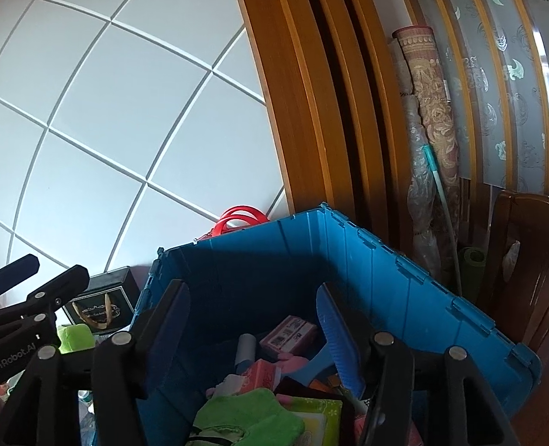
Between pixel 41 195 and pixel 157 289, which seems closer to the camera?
pixel 157 289

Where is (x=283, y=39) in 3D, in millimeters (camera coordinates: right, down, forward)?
(42, -567, 694)

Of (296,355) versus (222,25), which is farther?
(222,25)

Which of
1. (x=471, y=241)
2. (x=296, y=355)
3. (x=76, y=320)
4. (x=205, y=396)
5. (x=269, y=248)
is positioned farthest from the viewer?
(x=471, y=241)

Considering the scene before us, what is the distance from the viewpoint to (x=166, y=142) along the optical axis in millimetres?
777

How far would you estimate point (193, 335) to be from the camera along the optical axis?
1.949 ft

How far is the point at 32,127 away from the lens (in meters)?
0.590

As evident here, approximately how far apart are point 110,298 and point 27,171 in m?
0.550

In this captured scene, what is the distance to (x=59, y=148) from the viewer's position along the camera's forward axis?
2.139ft

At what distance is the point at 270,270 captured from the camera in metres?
0.643

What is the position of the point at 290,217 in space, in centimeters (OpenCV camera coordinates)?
(3.9, -1.3, 63.2)

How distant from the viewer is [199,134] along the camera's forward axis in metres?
0.804

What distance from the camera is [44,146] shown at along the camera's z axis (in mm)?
629

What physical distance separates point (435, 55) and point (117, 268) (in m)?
1.498

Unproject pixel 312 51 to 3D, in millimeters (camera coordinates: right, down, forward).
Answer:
(126, -516, 690)

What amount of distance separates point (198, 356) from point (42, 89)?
980 mm

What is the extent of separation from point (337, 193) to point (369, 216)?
0.560ft

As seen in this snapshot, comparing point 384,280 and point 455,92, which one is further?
point 455,92

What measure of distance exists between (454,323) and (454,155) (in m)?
1.004

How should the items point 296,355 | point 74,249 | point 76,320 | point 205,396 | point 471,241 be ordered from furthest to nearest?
point 471,241
point 74,249
point 76,320
point 296,355
point 205,396

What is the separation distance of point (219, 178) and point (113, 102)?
44.6 centimetres

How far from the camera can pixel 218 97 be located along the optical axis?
78.9cm

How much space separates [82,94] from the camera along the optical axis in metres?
0.633
